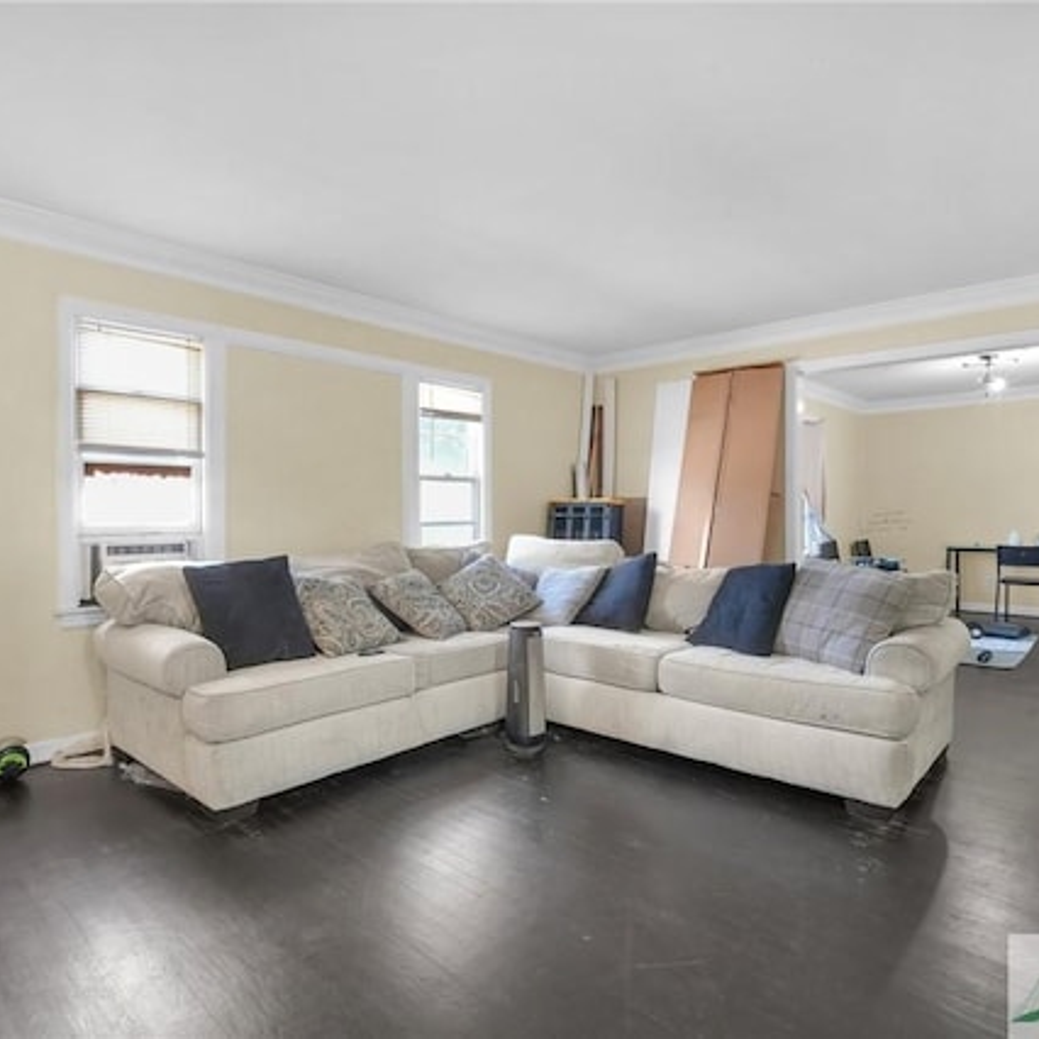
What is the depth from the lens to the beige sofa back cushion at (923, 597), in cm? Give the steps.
Edges: (927, 570), (927, 626)
Physical size parallel to the image plane ≈ 25.3 cm
Size in the image = 626 − 570 = 56 px
Focal length ≈ 710 px
Depth = focal length × physical size ÷ size in the image = 710 × 25.3 ÷ 56 = 320.8 cm
